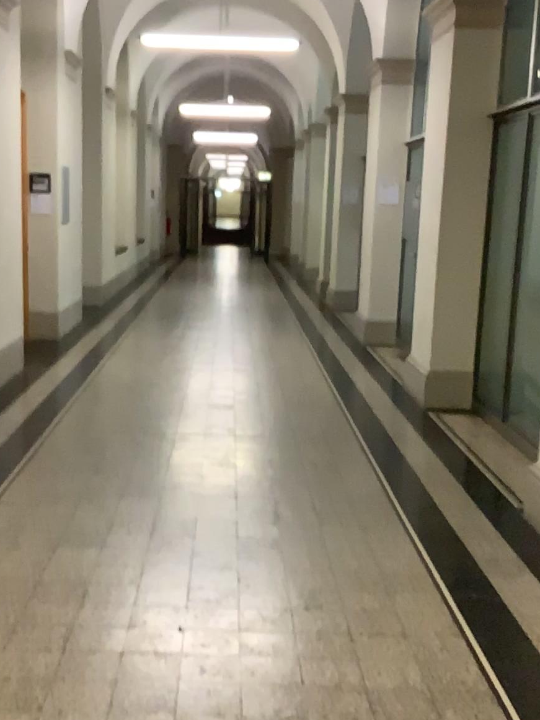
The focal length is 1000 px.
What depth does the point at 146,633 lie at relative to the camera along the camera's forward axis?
3.51 meters

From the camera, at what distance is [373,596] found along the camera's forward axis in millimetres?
3959

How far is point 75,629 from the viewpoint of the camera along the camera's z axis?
3518 mm

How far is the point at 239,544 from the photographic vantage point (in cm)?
448

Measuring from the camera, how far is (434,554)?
4.52m

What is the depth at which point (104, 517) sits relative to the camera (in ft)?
15.7

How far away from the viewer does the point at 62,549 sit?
14.1 ft

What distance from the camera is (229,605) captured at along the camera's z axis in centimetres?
379

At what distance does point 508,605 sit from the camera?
393 centimetres
